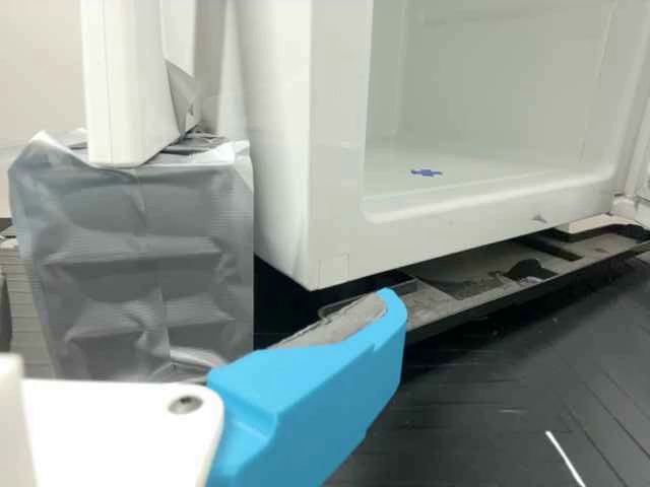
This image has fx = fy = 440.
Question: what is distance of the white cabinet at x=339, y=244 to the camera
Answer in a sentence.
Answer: The z-distance from the camera to the white cabinet at x=339, y=244 is 9.1 in.

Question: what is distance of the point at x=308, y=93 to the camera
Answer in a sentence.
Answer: The z-distance from the camera to the point at x=308, y=93 is 7.7 in.

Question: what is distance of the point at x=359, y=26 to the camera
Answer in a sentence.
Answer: The z-distance from the camera to the point at x=359, y=26 is 7.7 in.

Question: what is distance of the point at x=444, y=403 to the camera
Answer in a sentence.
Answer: The z-distance from the camera to the point at x=444, y=403 is 8.7 in.

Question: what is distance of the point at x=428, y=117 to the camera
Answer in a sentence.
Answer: The z-distance from the camera to the point at x=428, y=117 is 20.2 in.

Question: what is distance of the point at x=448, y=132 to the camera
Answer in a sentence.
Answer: The z-distance from the camera to the point at x=448, y=132 is 19.3 in.

